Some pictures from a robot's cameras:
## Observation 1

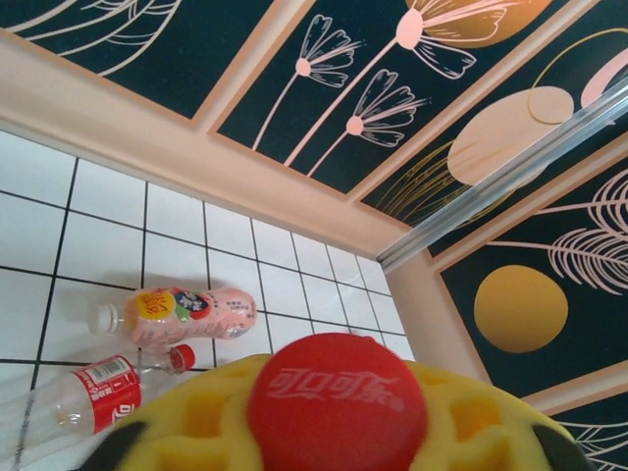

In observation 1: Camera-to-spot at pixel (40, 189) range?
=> 19.1 in.
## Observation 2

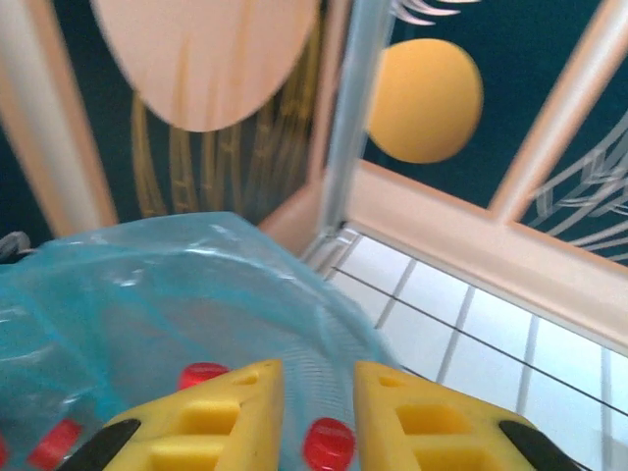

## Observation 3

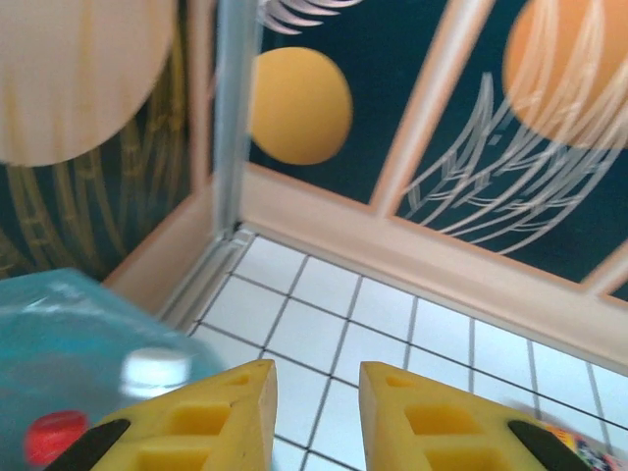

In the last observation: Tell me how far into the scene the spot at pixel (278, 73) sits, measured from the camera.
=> 21.1 in.
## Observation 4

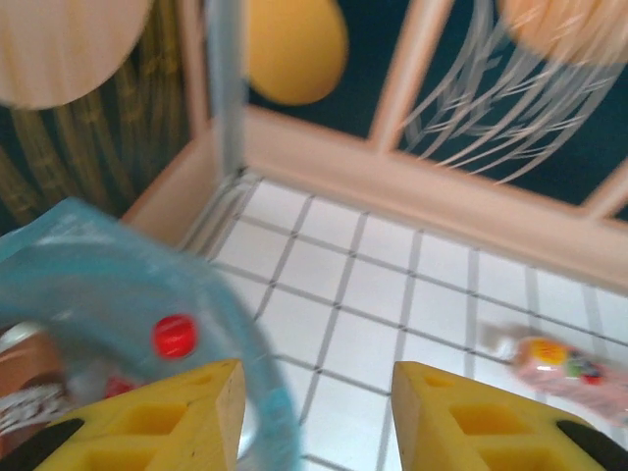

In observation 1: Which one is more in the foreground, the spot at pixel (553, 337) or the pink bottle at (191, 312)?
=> The pink bottle at (191, 312).
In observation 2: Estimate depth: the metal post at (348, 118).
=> 22.9 in.
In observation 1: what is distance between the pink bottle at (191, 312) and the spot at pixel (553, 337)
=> 26.0 in.
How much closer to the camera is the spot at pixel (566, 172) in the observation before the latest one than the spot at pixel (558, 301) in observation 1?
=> 9.2 in.
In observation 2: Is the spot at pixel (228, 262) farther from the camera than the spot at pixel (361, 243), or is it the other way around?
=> The spot at pixel (361, 243).
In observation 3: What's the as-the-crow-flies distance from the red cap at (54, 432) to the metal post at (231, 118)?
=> 17.9 in.
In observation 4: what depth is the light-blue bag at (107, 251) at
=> 10.1 in.
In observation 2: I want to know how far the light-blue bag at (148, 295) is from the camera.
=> 9.2 in.
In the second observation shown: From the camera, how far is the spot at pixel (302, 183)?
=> 22.6 in.
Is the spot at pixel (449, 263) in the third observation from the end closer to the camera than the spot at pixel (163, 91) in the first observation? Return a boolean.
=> False
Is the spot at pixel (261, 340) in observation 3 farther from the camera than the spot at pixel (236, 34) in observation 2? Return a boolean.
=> True
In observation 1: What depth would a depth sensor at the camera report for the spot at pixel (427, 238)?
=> 37.9 in.
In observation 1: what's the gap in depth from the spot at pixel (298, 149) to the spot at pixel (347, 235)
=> 9.5 in.
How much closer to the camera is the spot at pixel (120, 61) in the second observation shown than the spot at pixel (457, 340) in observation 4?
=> 12.6 in.
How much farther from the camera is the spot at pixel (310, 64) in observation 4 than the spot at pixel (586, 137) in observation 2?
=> 4.0 in.
